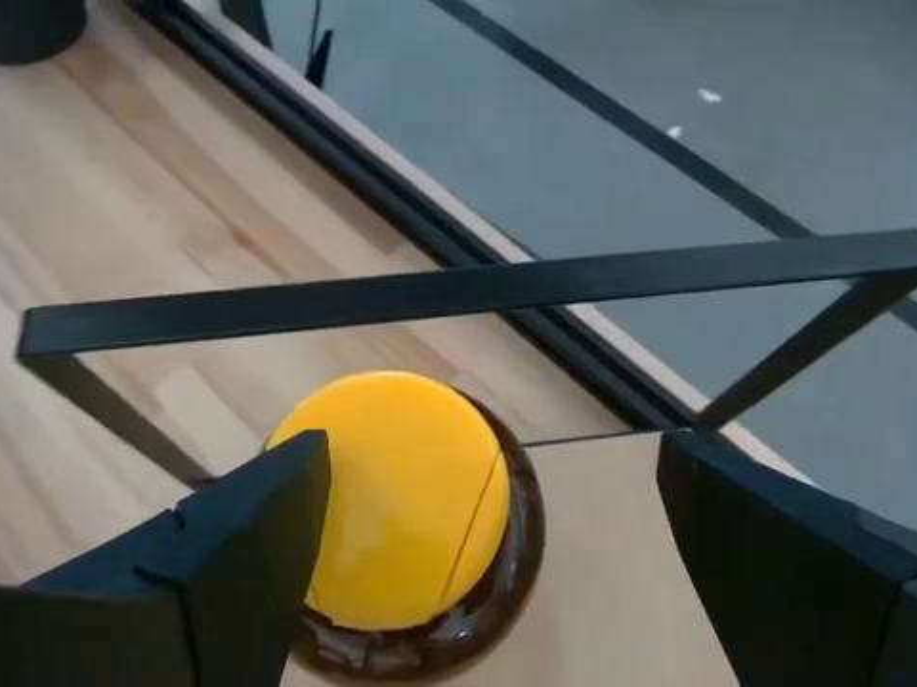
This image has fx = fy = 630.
Query: Compute the displacement from the fingertips to the yellow cap at pixel 390,500 in the end-effector frame. Answer in a sentence.
Result: Move 0.8 in to the left, 0.4 in down and 0.0 in forward.
